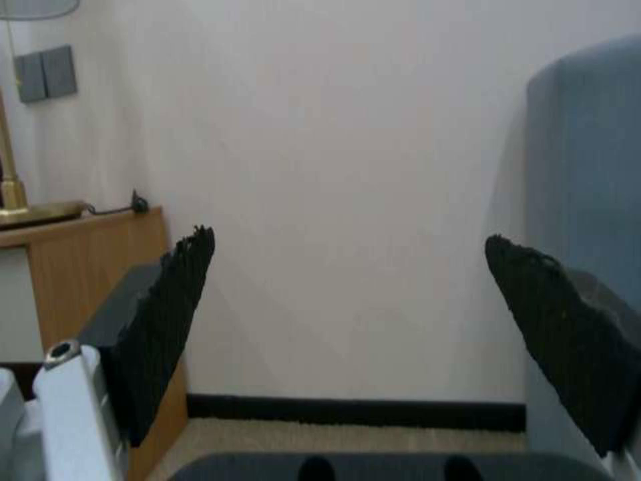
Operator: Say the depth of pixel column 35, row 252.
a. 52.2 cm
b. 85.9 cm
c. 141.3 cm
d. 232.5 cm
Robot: a.
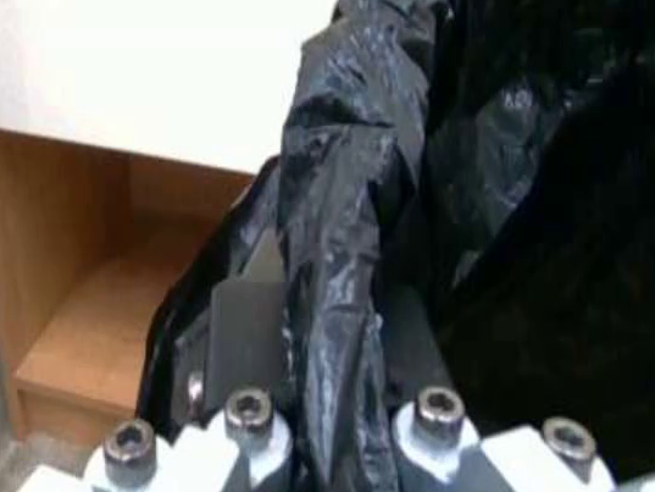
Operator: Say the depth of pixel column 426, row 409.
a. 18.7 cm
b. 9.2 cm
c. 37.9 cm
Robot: b.
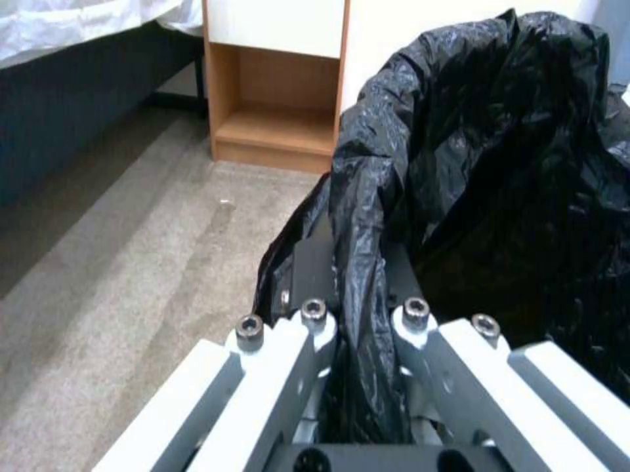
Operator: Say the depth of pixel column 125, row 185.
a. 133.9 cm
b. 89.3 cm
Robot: b.
